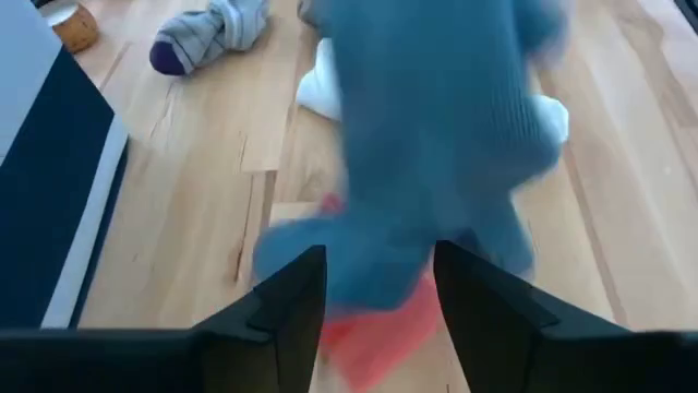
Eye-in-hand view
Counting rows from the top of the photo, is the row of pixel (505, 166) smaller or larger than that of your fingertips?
smaller

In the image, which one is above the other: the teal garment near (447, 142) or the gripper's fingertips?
the teal garment near (447, 142)

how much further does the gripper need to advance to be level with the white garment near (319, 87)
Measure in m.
0.213 metres

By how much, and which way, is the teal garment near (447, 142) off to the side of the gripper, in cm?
1.6 centimetres to the right

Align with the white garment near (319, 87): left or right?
left

